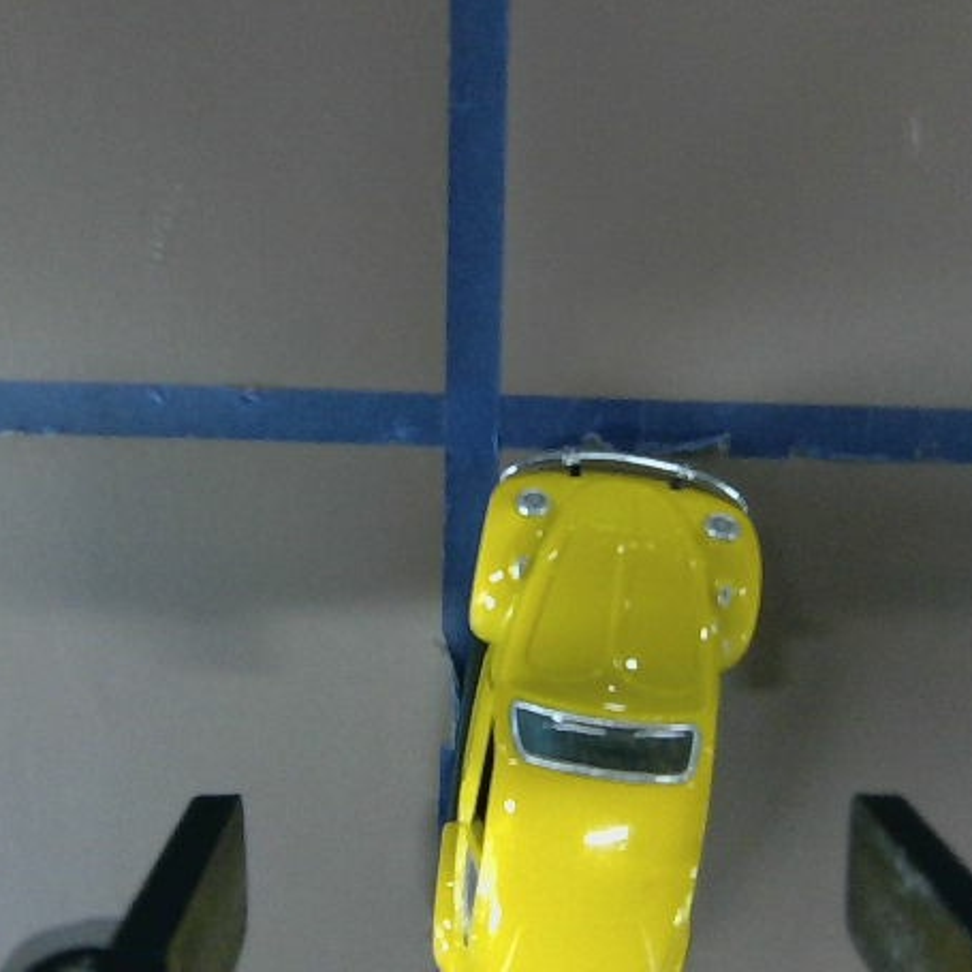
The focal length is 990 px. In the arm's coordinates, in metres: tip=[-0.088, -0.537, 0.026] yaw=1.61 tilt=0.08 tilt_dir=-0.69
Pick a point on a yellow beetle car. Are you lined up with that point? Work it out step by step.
Yellow beetle car: at (607, 759)
Going straight down, the gripper lands at: (539, 818)
Error right in the image ≈ 0.010 m
Error up in the image ≈ 0.012 m
Image right, in the arm's axes = (cos(yaw), sin(yaw)) = (cos(1.61), sin(1.61)) = (-0.039, 0.999)
Image up, in the arm's axes = (-sin(yaw), cos(yaw)) = (-0.999, -0.039)
Move = error right * image right + error up * image up = 0.010 * (-0.039, 0.999) + 0.012 * (-0.999, -0.039) = (-0.012, 0.010) m
Target = tip + move = (-0.088, -0.537) + (-0.012, 0.010) = (-0.100, -0.527) m
Distance to move = sqrt((-0.012)^2 + 0.010^2) = 0.016 m
Lined up (within 0.02 m)? 0.016 < 0.02, so yes
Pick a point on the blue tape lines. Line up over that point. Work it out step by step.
Blue tape lines: at (477, 204)
Going straight down, the gripper lands at: (539, 818)
Error right in the image ≈ -0.010 m
Error up in the image ≈ 0.098 m
Image right, in the arm's axes = (cos(yaw), sin(yaw)) = (cos(1.61), sin(1.61)) = (-0.039, 0.999)
Image up, in the arm's axes = (-sin(yaw), cos(yaw)) = (-0.999, -0.039)
Move = error right * image right + error up * image up = -0.010 * (-0.039, 0.999) + 0.098 * (-0.999, -0.039) = (-0.098, -0.014) m
Target = tip + move = (-0.088, -0.537) + (-0.098, -0.014) = (-0.186, -0.551) m
Distance to move = sqrt((-0.098)^2 + (-0.014)^2) = 0.099 m
Lined up before moving (within 0.02 m)? 0.099 >= 0.02, so no
